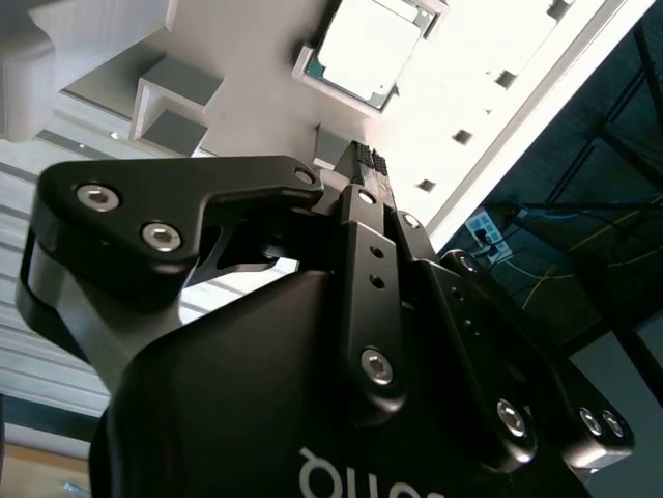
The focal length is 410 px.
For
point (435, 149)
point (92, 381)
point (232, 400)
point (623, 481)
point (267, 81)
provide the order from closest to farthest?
point (232, 400) → point (267, 81) → point (435, 149) → point (92, 381) → point (623, 481)

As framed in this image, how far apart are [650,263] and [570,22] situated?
59.83 inches

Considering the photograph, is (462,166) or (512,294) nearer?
(462,166)

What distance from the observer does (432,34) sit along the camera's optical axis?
20.1 cm

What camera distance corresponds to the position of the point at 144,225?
75 mm

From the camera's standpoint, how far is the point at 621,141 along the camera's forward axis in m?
1.073

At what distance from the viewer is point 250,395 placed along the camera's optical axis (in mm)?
62

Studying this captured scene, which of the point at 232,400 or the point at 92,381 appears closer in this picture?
the point at 232,400

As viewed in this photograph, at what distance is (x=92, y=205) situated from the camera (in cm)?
7.2

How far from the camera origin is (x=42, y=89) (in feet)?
0.351

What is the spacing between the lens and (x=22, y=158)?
0.274 m

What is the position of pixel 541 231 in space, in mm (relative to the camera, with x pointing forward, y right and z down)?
(1291, 670, -49)

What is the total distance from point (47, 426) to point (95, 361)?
1.096 metres

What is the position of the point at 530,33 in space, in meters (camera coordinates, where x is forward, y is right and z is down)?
(0.218, 0.108, -0.115)

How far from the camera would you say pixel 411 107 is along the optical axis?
0.244 m

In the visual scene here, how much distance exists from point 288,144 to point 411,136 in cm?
7.7

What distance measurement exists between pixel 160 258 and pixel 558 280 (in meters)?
1.600

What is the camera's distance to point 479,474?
0.071 metres

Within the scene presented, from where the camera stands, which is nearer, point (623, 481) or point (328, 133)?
point (328, 133)

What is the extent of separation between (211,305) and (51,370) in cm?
22.4

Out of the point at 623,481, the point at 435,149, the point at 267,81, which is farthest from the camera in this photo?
the point at 623,481

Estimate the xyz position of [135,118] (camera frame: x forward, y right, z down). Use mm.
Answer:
(208, -99, -65)

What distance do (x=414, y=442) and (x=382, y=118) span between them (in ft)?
0.677
